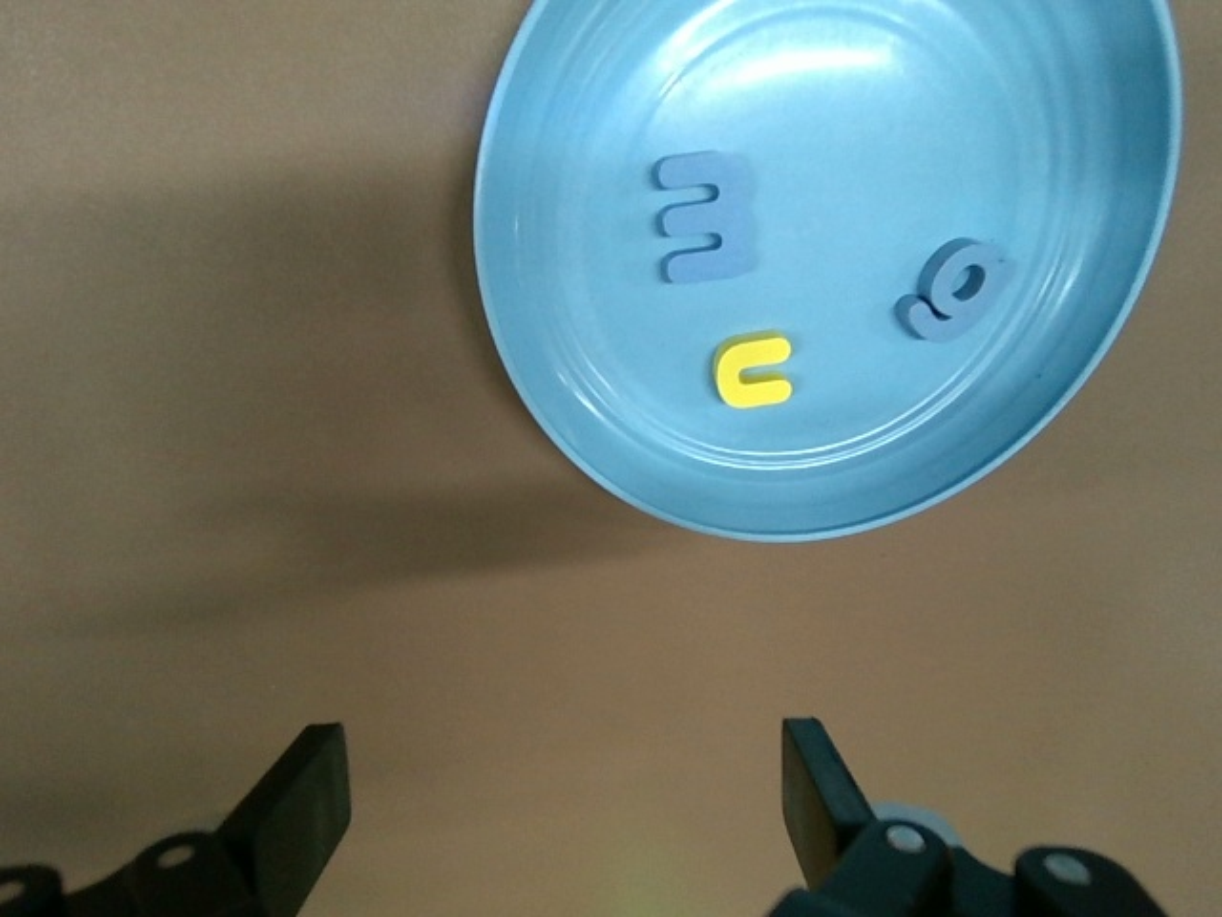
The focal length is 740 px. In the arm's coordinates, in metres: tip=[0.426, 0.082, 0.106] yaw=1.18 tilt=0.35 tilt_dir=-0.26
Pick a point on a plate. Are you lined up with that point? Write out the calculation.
Plate: at (862, 115)
Spot straight below the gripper: (567, 494)
Offset right in the picture ~ 0.089 m
Offset up in the picture ~ 0.121 m
Picture right, in the arm's axes = (cos(yaw), sin(yaw)) = (cos(1.18), sin(1.18)) = (0.381, 0.925)
Picture up, in the arm's axes = (-sin(yaw), cos(yaw)) = (-0.925, 0.381)
Move = offset right * picture right + offset up * picture up = 0.089 * (0.381, 0.925) + 0.121 * (-0.925, 0.381) = (-0.078, 0.128) m
Goal = tip + move = (0.426, 0.082) + (-0.078, 0.128) = (0.348, 0.210) m
Distance to move = sqrt((-0.078)**2 + 0.128**2) = 0.150 m
Lined up (within 0.02 m)? 0.150 >= 0.02, so no
